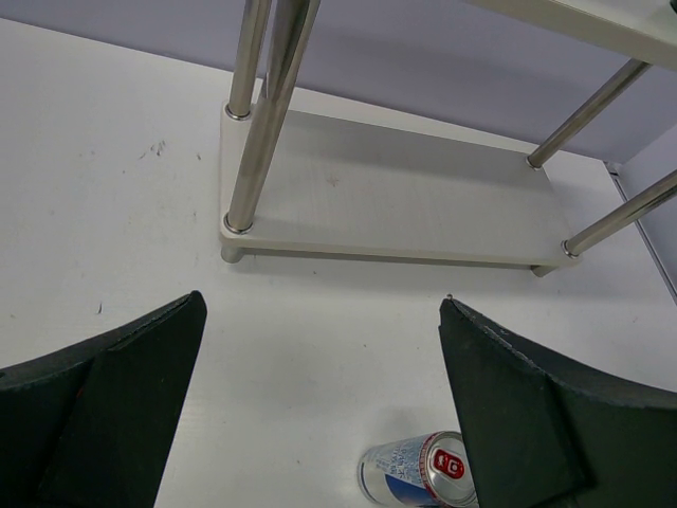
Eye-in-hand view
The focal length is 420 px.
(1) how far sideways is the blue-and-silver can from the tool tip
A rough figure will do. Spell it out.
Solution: three inches right
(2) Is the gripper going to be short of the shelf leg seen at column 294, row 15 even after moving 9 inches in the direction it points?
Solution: nope
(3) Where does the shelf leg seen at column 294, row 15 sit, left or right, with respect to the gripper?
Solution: left
